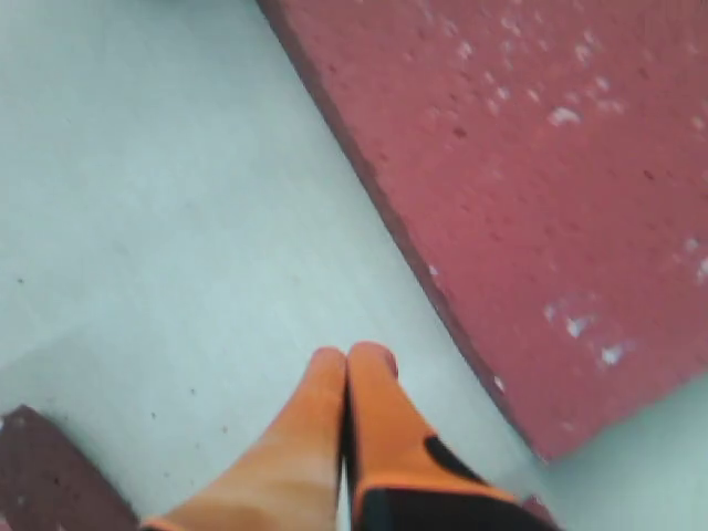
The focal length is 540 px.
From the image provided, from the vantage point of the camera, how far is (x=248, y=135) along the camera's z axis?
0.183 meters

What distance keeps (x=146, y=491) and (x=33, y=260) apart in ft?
0.283

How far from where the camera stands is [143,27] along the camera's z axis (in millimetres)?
179

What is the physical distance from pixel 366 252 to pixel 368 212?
1.4 cm

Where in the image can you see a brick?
(531, 188)

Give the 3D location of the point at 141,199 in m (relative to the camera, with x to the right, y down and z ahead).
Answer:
(-0.070, -0.014, 0.182)

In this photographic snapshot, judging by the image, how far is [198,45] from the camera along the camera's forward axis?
0.180 m

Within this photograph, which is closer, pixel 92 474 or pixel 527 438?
pixel 527 438

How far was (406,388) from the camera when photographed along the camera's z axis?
0.625 feet

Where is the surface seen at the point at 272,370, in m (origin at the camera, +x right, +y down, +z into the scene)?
(-0.027, 0.044, 0.187)

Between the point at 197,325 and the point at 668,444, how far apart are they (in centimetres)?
17.1

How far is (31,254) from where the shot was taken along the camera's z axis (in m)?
0.181

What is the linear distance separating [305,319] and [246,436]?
4.5cm

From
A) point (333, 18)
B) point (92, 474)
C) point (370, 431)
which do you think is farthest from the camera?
point (92, 474)

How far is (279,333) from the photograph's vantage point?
18.7 cm

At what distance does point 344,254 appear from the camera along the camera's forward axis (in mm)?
187

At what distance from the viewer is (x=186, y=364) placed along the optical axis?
185mm

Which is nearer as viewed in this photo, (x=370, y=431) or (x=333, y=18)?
(x=370, y=431)
